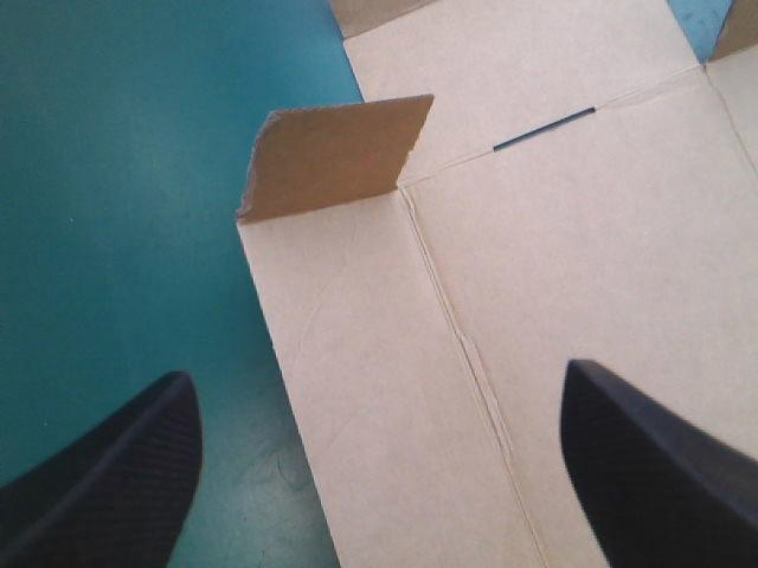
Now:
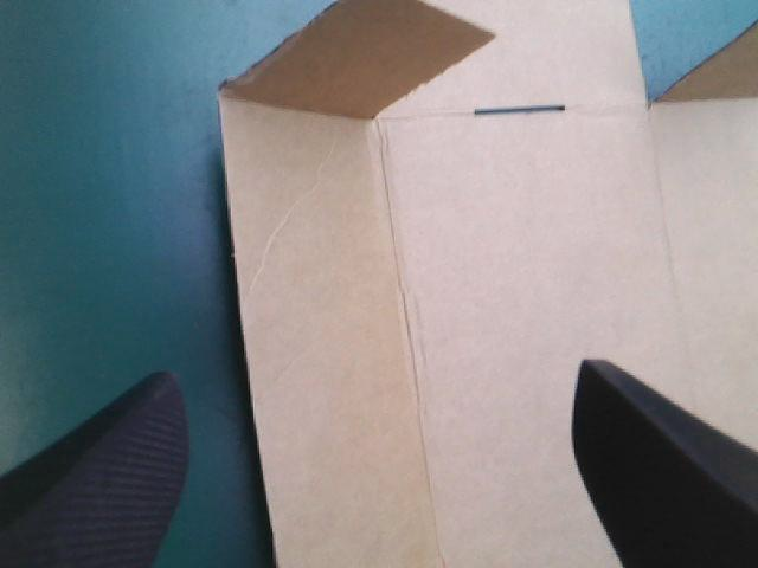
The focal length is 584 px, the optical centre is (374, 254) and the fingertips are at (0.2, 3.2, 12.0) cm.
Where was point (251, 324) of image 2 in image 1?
[299, 401]
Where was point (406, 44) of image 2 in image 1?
[351, 136]
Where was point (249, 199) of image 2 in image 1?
[279, 298]
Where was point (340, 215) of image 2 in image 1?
[375, 285]
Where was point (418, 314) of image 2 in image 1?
[481, 357]
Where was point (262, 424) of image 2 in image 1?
[321, 485]
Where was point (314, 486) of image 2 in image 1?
[384, 536]
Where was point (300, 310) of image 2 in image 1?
[345, 378]
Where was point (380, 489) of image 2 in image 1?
[463, 534]
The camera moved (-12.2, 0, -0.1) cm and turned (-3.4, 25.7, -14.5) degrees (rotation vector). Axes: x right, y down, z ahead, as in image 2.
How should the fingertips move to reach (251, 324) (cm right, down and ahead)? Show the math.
Same point in image 1: (299, 401)
Lens distortion: small
Without the rotation = (299, 401) rotated by (3.4, -25.7, 14.5) degrees = (-39, 324)
Disparity in x = -39 - 251 = -290 px
Pixels from centre = -39 - 374 = -413 px
Depth = (focal length × move right - pixels from centre × move ahead) / disparity = (584 × (-12.2) - (-413) × (-0.1)) / (-290) = (-7124.8 - 41.3) / (-290) = -7166.1 / (-290) = 24.7 cm
Right of the camera = (x - centre x) × depth / focal length = (251 - 374) × 24.7 / 584 = -5.2 cm
Down from the camera = (y - centre y) × depth / focal length = (324 - 254) × 24.7 / 584 = 3.0 cm
Offset = (right, down, depth) - fingertips = (-5.2, 3.0, 24.7) - (0.2, 3.2, 12.0) = (-5.4, -0.2, 12.7) cm
Would the fingertips close on that exact spot? no
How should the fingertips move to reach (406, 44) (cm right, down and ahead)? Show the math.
Same point in image 1: (351, 136)
Lens distortion: small
Without the rotation = (351, 136) rotated by (3.4, -25.7, 14.5) degrees = (107, 44)
Disparity in x = 107 - 406 = -299 px
Pixels from centre = 107 - 374 = -267 px
Depth = (focal length × move right - pixels from centre × move ahead) / disparity = (584 × (-12.2) - (-267) × (-0.1)) / (-299) = (-7124.8 - 26.7) / (-299) = -7151.5 / (-299) = 23.9 cm
Right of the camera = (x - centre x) × depth / focal length = (406 - 374) × 23.9 / 584 = 1.3 cm
Down from the camera = (y - centre y) × depth / focal length = (44 - 254) × 23.9 / 584 = -8.6 cm
Offset = (right, down, depth) - fingertips = (1.3, -8.6, 23.9) - (0.2, 3.2, 12.0) = (1.1, -11.8, 11.9) cm
Would the fingertips close on that exact spot? no
